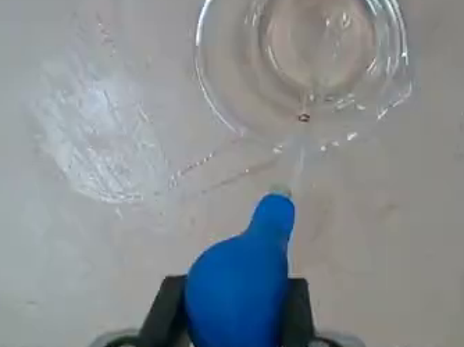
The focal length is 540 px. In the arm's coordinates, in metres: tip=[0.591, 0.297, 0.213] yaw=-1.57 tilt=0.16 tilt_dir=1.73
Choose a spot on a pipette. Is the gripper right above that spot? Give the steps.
Pipette: pixel (239, 289)
Going straight down, the gripper lands at: (237, 303)
Offset right in the picture ~ 0.005 m
Offset up in the picture ~ 0.014 m
Picture right, in the arm's axes = (cos(yaw), sin(yaw)) = (cos(-1.57), sin(-1.57)) = (0.001, -1.000)
Picture up, in the arm's axes = (-sin(yaw), cos(yaw)) = (1.000, 0.001)
Move = offset right * picture right + offset up * picture up = 0.005 * (0.001, -1.000) + 0.014 * (1.000, 0.001) = (0.014, -0.005) m
Target = tip + move = (0.591, 0.297) + (0.014, -0.005) = (0.605, 0.292) m
Distance to move = sqrt(0.014**2 + (-0.005)**2) = 0.015 m
Lined up (within 0.02 m)? 0.015 < 0.02, so yes
